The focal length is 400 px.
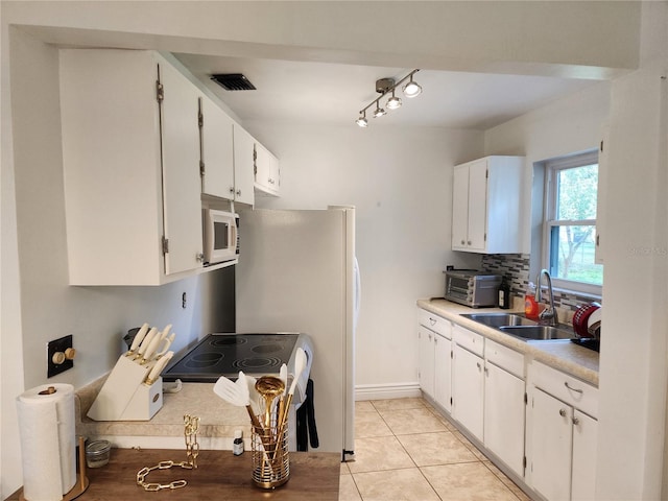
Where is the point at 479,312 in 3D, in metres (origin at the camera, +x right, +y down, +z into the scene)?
(1.17, 0.50, 3.24)

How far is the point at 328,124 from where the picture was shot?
3.67 m

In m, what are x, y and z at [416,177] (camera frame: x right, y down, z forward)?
(0.79, -0.69, 3.84)

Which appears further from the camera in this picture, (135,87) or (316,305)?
(316,305)

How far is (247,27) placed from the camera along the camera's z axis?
1271mm

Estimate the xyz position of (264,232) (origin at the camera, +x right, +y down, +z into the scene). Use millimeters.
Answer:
(-475, -125, 2752)

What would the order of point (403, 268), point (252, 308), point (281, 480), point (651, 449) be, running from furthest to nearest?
point (403, 268) → point (252, 308) → point (651, 449) → point (281, 480)

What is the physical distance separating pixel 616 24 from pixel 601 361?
1.32 metres

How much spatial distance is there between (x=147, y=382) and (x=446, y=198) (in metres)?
3.17

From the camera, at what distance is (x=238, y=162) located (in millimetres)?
2283

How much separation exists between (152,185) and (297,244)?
4.86 feet

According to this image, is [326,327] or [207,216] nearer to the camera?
[207,216]

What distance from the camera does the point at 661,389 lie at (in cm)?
153

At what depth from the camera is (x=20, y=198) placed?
3.81 ft

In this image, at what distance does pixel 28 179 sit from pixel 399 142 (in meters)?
3.12

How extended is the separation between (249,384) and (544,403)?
170 cm

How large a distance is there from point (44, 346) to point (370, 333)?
2.90m

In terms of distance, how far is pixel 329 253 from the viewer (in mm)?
2768

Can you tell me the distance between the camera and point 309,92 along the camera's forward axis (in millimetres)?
2793

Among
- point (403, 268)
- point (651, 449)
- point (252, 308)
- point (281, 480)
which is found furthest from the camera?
point (403, 268)

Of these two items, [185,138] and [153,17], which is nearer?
[153,17]

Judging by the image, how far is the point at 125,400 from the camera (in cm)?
140

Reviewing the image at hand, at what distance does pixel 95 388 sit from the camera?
4.79 feet
